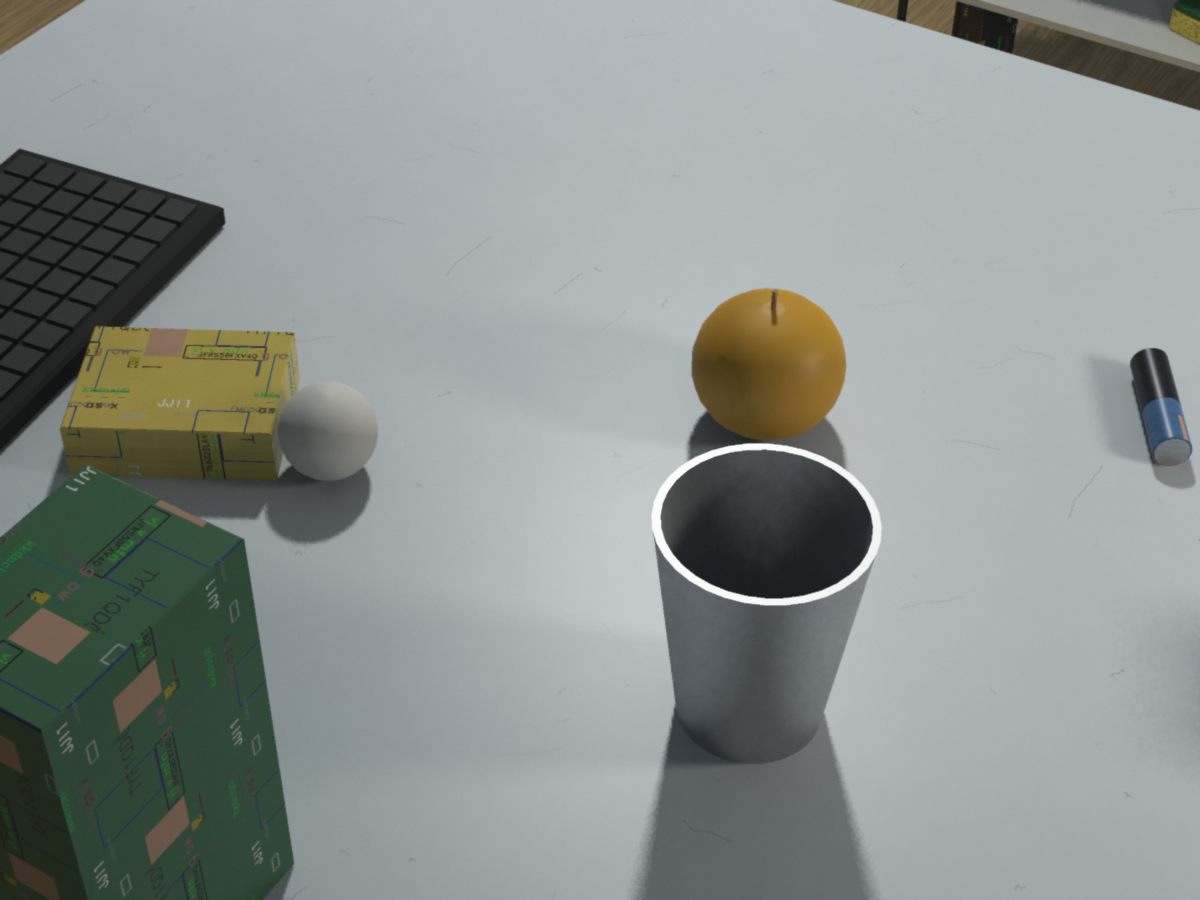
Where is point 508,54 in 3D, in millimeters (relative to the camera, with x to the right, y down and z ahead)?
(-54, -235, 1193)

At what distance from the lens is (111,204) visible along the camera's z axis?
105.2 centimetres

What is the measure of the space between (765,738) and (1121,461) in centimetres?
25.6

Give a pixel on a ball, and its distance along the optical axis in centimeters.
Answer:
(328,431), 89.0 centimeters

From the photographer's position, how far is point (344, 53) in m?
1.192

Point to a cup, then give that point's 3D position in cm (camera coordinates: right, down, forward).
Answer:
(765, 549), at (6.7, 4.0, 81.0)

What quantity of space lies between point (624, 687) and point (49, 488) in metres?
0.286

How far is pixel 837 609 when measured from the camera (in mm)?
737

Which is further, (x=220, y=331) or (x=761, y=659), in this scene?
(x=220, y=331)

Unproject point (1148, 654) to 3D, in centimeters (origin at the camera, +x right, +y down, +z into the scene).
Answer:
(23.2, 8.6, 84.8)

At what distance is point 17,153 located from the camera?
108.7 cm

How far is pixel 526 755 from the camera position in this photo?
805mm

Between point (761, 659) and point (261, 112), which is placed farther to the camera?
point (261, 112)

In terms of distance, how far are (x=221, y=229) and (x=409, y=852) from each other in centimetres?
41.9

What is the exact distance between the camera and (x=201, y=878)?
703mm

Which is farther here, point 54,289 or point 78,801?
point 54,289

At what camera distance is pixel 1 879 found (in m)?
0.671

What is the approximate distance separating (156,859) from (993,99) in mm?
707

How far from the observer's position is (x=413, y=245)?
3.457 ft
